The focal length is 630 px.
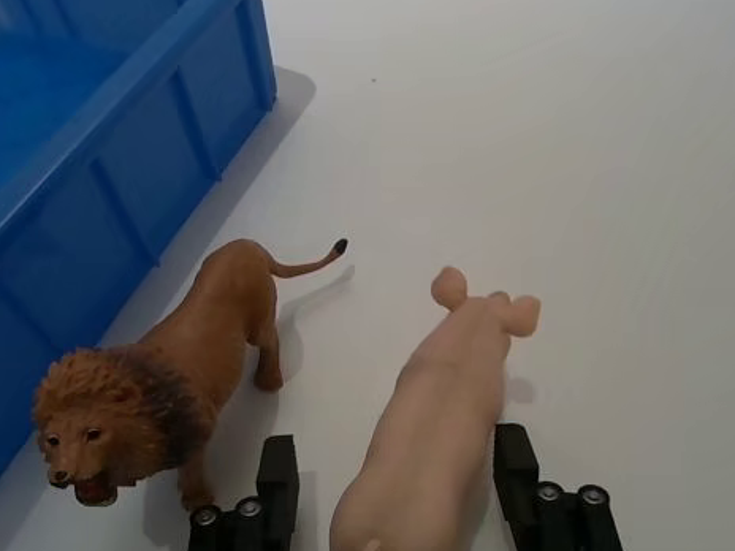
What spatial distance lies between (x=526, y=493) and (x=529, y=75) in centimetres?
21.4

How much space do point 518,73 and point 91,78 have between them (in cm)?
20.6

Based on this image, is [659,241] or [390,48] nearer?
[659,241]

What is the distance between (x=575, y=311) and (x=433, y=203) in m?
0.072

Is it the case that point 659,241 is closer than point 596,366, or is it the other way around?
point 596,366

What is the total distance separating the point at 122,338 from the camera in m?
0.218

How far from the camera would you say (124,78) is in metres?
0.193

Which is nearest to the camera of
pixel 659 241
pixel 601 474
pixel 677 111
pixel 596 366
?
pixel 601 474

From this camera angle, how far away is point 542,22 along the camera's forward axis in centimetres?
32.2

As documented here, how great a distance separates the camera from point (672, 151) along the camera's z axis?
0.875ft

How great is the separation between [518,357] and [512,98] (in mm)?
137

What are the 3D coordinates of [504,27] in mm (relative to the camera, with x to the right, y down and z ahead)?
(70, -127, 321)

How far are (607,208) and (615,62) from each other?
3.76 inches

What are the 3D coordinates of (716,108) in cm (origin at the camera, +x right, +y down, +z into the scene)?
(15.8, -7.6, 28.1)

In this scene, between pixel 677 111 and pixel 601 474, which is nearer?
pixel 601 474

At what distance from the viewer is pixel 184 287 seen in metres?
0.232

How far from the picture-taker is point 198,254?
0.240m

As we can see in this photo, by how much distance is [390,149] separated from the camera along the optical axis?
273 mm

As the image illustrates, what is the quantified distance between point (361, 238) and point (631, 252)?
10.3 cm

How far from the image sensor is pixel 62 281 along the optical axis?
190 millimetres

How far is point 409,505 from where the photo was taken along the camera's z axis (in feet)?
0.446

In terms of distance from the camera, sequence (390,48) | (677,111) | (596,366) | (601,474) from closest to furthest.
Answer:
1. (601,474)
2. (596,366)
3. (677,111)
4. (390,48)

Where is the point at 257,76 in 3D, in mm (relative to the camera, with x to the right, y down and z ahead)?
(-47, -84, 267)
